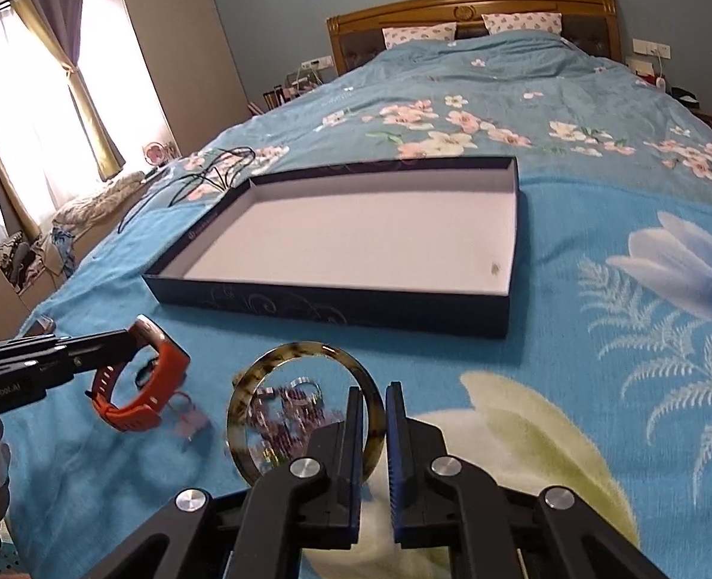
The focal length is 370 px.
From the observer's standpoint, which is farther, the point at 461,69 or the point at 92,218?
the point at 92,218

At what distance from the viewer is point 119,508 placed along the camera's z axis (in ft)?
0.500

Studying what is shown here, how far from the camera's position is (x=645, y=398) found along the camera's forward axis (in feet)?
0.424

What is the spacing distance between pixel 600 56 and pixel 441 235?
2.082 metres

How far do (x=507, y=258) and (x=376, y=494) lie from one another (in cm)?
17.1

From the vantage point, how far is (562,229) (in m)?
0.239

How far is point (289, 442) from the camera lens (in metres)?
0.165

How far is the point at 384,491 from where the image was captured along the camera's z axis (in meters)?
0.138

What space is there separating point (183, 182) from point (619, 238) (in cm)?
104.5

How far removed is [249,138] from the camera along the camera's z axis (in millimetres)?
1157

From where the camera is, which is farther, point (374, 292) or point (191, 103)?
point (191, 103)

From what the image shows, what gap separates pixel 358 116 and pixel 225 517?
826 millimetres

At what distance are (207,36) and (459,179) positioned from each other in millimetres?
2917

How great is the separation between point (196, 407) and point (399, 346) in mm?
128

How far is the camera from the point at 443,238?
0.269 metres

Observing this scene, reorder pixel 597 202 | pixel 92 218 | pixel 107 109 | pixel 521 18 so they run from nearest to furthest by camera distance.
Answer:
pixel 597 202 < pixel 521 18 < pixel 92 218 < pixel 107 109

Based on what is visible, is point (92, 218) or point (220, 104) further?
point (220, 104)

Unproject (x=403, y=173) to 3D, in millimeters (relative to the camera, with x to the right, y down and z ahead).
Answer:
(45, -112, 339)

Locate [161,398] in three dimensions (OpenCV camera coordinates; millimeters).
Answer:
(-96, 52, 157)

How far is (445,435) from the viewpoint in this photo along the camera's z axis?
0.498 ft

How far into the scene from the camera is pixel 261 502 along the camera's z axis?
0.060m

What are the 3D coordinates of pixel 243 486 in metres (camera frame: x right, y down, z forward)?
(-0.056, 0.095, 0.154)

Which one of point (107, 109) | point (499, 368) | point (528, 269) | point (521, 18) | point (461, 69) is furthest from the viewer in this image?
point (107, 109)
